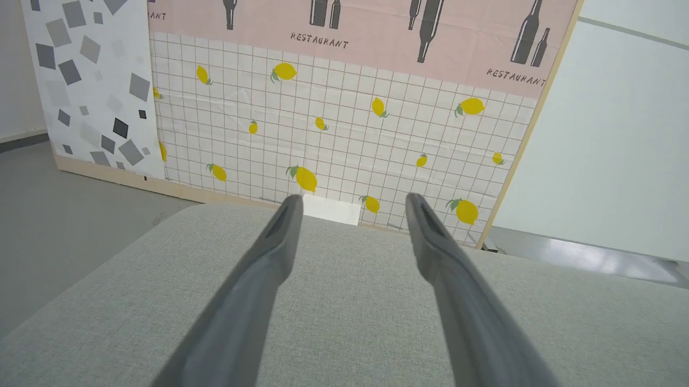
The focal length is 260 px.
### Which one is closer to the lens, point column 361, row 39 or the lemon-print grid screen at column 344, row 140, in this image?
Point column 361, row 39

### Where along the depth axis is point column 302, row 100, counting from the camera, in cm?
84.9 cm

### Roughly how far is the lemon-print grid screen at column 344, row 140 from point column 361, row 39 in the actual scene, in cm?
30.3 cm

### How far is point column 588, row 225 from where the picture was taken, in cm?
107.8 cm

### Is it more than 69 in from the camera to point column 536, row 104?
No

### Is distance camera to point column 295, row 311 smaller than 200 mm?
No

